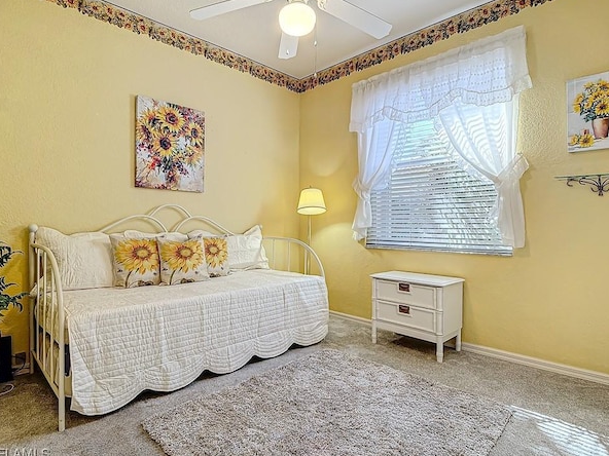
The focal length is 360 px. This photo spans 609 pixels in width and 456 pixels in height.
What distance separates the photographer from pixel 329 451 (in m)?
1.52

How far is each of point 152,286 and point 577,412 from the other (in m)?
2.56

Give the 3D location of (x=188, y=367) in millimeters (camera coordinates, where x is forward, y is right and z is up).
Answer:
(2114, -674, -810)

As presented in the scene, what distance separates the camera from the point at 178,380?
206cm

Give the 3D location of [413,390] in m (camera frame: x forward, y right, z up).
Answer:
(2.08, 0.61, -0.92)

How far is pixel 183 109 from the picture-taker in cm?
310

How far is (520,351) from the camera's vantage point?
2547mm

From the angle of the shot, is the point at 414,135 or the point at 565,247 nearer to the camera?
the point at 565,247

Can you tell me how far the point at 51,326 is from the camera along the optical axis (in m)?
1.85

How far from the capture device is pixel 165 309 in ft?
6.64

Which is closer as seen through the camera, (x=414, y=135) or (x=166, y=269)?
(x=166, y=269)

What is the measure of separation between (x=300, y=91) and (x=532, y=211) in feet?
8.87

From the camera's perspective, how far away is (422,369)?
2.41 metres

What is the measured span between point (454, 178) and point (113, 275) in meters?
2.63

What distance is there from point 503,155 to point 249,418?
2.34 metres

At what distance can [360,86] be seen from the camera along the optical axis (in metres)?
3.43

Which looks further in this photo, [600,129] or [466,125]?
[466,125]

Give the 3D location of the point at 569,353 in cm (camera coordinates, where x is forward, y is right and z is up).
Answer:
(234, 168, -80)

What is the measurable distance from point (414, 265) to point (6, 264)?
296 centimetres

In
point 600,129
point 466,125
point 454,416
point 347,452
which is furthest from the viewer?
point 466,125

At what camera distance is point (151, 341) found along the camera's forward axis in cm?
196

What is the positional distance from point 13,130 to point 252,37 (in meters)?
1.95

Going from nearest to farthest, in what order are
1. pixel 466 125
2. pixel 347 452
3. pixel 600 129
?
pixel 347 452, pixel 600 129, pixel 466 125
